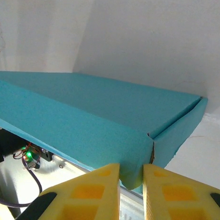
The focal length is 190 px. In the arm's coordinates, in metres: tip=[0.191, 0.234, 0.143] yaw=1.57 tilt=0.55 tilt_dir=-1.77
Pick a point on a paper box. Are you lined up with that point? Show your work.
Paper box: pixel (89, 115)
Spot straight below the gripper: (133, 172)
Gap right in the picture ≈ -0.033 m
Gap up in the picture ≈ 0.021 m
Picture right, in the arm's axes = (cos(yaw), sin(yaw)) = (cos(1.57), sin(1.57)) = (0.001, 1.000)
Picture up, in the arm's axes = (-sin(yaw), cos(yaw)) = (-1.000, 0.001)
Move = gap right × picture right + gap up × picture up = -0.033 × (0.001, 1.000) + 0.021 × (-1.000, 0.001) = (-0.021, -0.033) m
Goal = tip + move = (0.191, 0.234) + (-0.021, -0.033) = (0.170, 0.201) m
Length of the move = √((-0.021)² + (-0.033)²) = 0.039 m
Lined up (within 0.02 m)? 0.039 ≥ 0.02, so no
